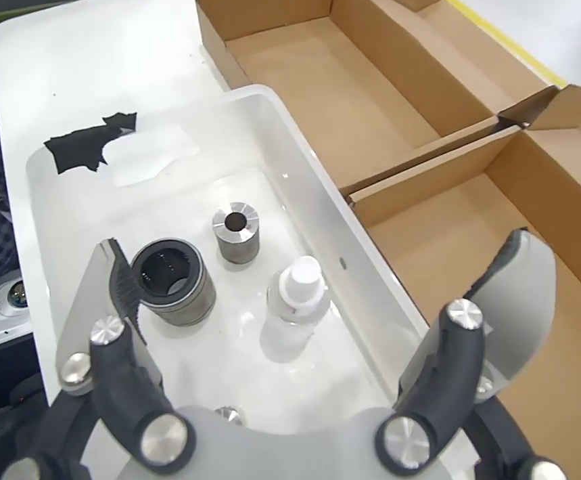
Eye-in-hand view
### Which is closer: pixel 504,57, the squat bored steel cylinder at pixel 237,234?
squat bored steel cylinder at pixel 237,234

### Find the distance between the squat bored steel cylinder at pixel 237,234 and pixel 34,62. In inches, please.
15.6

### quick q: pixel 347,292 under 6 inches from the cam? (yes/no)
no

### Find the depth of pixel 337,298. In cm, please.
29.2

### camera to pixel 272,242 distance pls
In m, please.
0.316

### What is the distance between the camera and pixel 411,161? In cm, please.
28.5

